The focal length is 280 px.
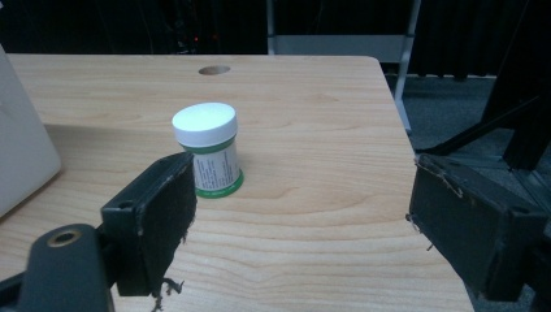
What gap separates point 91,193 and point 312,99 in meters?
0.231

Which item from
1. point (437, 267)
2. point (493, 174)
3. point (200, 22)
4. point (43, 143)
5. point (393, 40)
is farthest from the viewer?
point (200, 22)

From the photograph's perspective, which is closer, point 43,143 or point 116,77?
point 43,143

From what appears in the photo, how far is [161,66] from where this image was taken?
45.1cm

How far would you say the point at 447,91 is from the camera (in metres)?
1.770

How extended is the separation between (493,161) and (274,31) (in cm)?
111.6

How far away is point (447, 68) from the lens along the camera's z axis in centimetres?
191.2

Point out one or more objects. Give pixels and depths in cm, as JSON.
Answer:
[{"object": "white lid", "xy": [203, 121], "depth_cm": 17.2}]

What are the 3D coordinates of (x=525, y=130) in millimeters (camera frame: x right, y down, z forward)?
(954, -99, 1062)

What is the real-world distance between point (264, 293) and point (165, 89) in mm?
312

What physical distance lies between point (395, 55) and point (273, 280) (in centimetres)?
136.0

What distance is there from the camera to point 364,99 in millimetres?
315

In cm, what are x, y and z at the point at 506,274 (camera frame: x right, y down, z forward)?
(5.3, 2.7, 6.4)

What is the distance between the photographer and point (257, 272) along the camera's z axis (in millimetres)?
146

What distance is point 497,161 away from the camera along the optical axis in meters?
1.155

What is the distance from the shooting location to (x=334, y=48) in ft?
4.152

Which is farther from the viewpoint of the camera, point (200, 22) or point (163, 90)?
point (200, 22)

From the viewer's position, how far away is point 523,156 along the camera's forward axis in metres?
1.091
